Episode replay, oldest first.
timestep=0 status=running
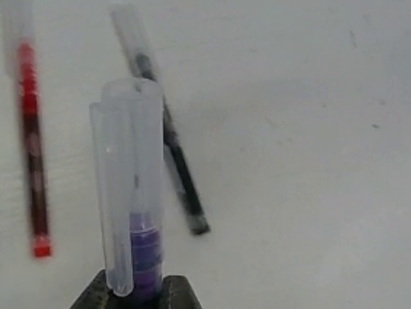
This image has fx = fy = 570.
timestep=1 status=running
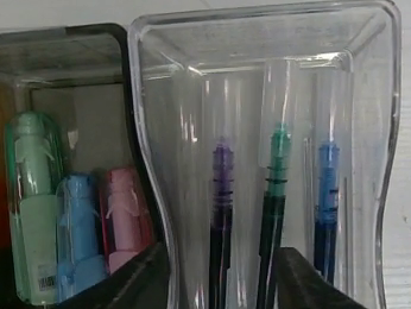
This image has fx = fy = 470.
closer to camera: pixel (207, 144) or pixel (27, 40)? Pixel (27, 40)
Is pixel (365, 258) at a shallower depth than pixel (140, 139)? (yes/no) No
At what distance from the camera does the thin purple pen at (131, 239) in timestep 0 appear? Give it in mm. 124mm
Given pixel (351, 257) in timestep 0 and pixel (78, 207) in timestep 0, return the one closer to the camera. Pixel (78, 207) in timestep 0
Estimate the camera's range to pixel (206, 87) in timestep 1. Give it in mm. 209mm
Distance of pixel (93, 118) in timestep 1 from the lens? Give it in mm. 221mm
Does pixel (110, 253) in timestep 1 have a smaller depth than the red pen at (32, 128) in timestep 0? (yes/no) Yes
